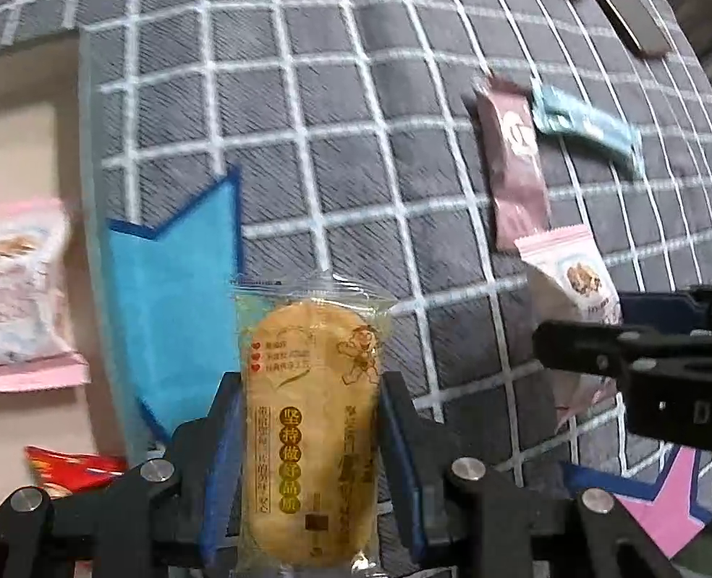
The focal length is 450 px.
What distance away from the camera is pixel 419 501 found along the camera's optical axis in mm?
76

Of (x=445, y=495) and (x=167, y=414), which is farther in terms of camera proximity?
(x=167, y=414)

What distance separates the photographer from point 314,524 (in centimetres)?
10.6

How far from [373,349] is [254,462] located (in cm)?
4.4

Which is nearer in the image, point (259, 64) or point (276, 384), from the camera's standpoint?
point (276, 384)

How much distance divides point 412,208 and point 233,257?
84 millimetres

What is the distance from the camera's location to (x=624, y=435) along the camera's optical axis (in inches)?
8.63

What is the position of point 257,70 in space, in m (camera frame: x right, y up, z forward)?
(-0.046, 0.106, 0.193)

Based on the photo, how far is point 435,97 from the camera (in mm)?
215

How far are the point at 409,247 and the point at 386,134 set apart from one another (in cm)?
5.6

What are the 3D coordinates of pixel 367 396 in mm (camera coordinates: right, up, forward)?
(3, -28, 116)

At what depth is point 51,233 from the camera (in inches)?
5.82

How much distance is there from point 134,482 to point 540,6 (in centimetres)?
35.4

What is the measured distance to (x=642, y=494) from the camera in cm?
22.0

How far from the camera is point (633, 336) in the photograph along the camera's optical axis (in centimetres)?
13.4

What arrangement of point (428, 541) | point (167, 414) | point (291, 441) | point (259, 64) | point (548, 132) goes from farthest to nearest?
point (548, 132), point (259, 64), point (167, 414), point (291, 441), point (428, 541)

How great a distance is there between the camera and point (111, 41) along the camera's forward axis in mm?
176

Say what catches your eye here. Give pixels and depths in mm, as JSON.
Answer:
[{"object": "grey checked cloth", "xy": [322, 107], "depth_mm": 199}, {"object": "yellow cracker packet", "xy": [311, 425], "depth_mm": 111}, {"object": "pink packet", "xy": [568, 277], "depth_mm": 167}]
